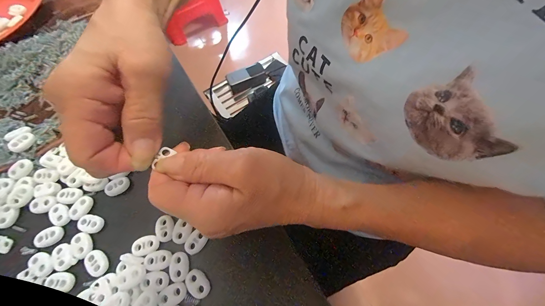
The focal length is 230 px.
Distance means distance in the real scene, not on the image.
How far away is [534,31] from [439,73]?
0.039 meters

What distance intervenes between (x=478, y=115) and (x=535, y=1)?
5.4cm

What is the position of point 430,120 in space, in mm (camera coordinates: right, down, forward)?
(102, -21, 150)

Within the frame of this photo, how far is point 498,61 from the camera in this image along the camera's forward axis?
11.9cm

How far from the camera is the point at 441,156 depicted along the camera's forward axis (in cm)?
15.8

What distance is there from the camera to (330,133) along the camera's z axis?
26.8cm

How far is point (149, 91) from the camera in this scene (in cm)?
14.6

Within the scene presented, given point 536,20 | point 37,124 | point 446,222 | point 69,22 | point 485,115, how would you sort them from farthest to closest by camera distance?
point 69,22, point 37,124, point 446,222, point 485,115, point 536,20

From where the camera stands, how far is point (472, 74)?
0.128 meters

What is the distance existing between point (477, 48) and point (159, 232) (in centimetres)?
25.6

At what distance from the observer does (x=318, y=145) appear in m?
0.288

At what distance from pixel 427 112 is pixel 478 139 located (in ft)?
0.100

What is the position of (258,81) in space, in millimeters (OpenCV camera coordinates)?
(-49, -252, 817)

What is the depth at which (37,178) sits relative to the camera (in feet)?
0.755

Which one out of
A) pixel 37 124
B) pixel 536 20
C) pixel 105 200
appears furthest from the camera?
pixel 37 124

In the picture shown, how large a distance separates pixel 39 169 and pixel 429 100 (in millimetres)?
347

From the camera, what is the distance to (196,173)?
150mm

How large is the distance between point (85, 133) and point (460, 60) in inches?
8.57

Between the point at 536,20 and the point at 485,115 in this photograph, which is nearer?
the point at 536,20

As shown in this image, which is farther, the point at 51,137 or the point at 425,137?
the point at 51,137

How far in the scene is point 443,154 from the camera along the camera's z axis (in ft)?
0.511

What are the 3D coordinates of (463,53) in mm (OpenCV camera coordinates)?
(106, -55, 129)

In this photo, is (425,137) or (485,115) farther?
(425,137)
